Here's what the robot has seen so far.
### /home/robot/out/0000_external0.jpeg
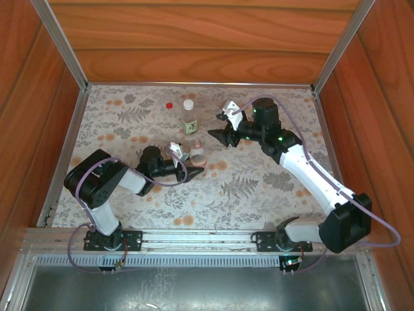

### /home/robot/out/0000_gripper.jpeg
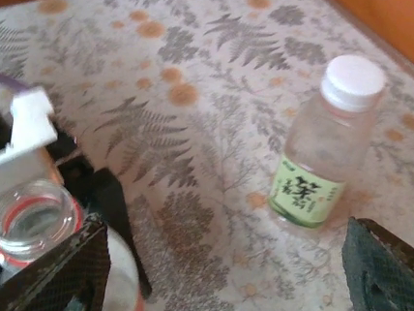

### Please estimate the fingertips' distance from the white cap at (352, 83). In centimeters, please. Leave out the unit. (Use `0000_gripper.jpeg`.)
17.6

